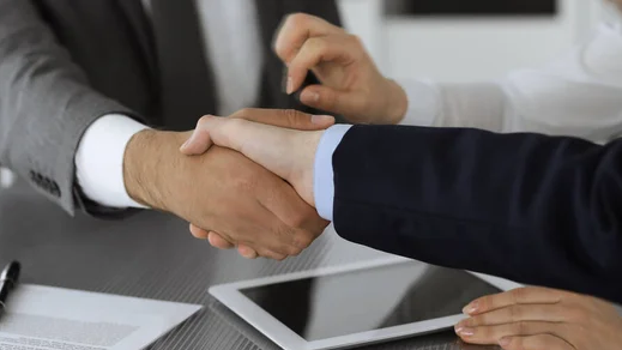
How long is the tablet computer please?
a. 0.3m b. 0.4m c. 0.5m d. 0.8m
a
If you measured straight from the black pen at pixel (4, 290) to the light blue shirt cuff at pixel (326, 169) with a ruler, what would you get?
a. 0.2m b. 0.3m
b
